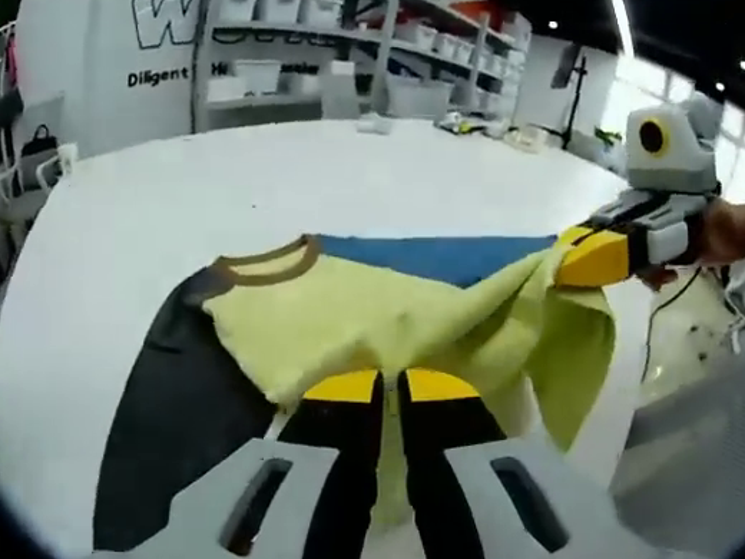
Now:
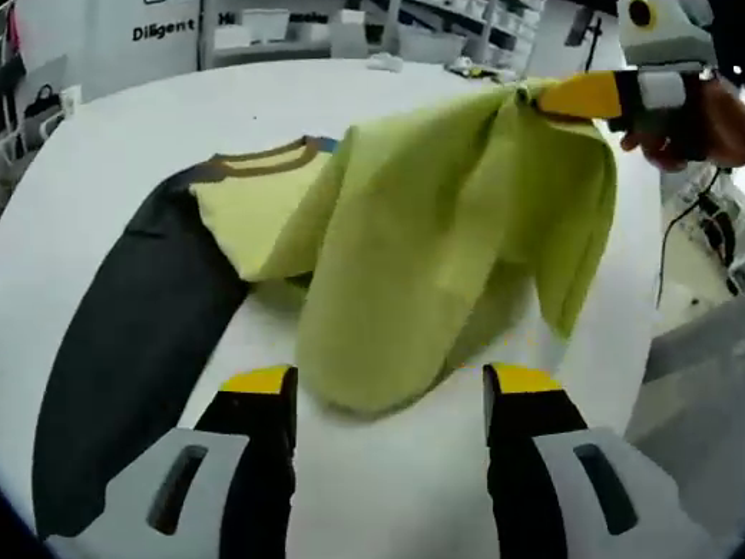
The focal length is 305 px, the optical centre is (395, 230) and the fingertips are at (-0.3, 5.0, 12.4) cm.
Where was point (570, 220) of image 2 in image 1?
[574, 361]
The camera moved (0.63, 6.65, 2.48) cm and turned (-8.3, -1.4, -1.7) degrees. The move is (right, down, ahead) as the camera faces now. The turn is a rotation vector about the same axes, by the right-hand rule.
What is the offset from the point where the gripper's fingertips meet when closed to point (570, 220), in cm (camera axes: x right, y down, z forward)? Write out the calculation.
Match in image 1: (574, 361)
Lens distortion: too large to triangulate
Depth ≈ 16.0 cm
Right of the camera ≈ 10.4 cm
Down from the camera ≈ -0.6 cm
Offset = (right, down, depth) - fingertips = (10.4, -0.6, 16.0) - (-0.3, 5.0, 12.4) = (10.7, -5.6, 3.6) cm
Is that point where the fingertips would close? no
